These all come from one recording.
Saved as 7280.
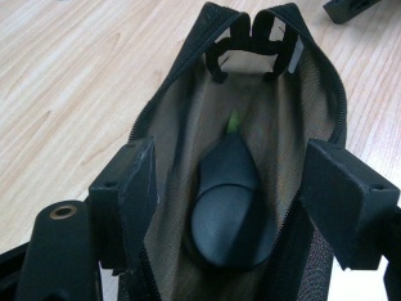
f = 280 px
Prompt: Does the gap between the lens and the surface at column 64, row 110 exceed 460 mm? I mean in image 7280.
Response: No

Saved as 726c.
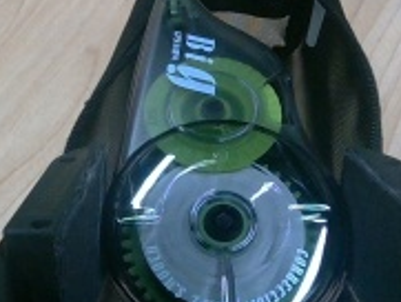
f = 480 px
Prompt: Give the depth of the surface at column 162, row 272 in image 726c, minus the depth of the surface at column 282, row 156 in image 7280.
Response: -89 mm

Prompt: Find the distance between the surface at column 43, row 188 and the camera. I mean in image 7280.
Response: Approximately 197 mm

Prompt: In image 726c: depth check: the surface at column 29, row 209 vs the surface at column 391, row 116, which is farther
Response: The surface at column 391, row 116

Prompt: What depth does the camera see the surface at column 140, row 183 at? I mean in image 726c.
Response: Approximately 95 mm

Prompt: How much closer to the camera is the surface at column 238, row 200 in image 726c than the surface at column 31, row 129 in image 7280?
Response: 128 mm

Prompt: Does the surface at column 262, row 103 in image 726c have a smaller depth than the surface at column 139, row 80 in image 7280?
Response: Yes

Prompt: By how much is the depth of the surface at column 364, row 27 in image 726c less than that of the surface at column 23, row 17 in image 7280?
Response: 49 mm

